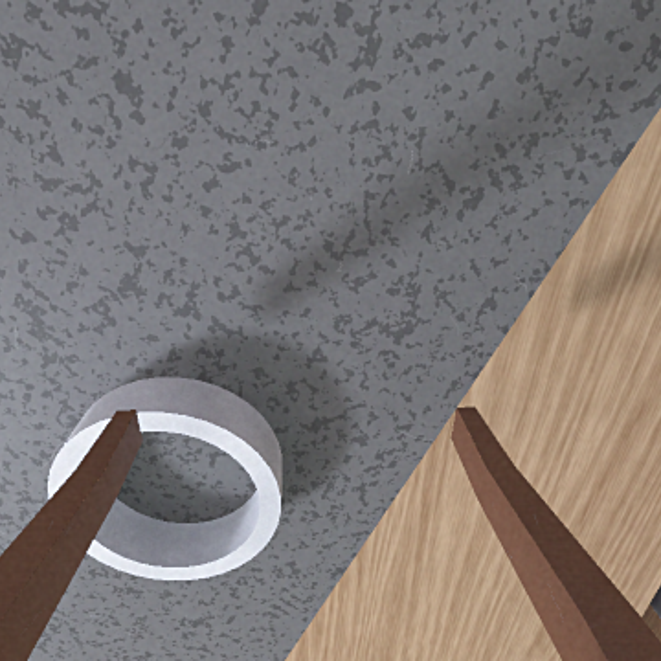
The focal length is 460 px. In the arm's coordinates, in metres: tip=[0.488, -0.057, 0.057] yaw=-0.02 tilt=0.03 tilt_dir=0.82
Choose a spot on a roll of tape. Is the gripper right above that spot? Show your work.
Roll of tape: pixel (169, 540)
Going straight down, the gripper lands at: (296, 368)
Offset right in the image ≈ -0.060 m
Offset up in the image ≈ -0.086 m
Image right, in the arm's axes = (cos(yaw), sin(yaw)) = (cos(-0.02), sin(-0.02)) = (1.000, -0.020)
Image up, in the arm's axes = (-sin(yaw), cos(yaw)) = (0.020, 1.000)
Move = offset right × image right + offset up × image up = -0.060 × (1.000, -0.020) + (-0.086) × (0.020, 1.000) = (-0.062, -0.085) m
New position = tip + move = (0.488, -0.057) + (-0.062, -0.085) = (0.426, -0.142) m
Length of the move = √((-0.062)² + (-0.085)²) = 0.105 m
Lined up (within 0.02 m)? 0.105 ≥ 0.02, so no
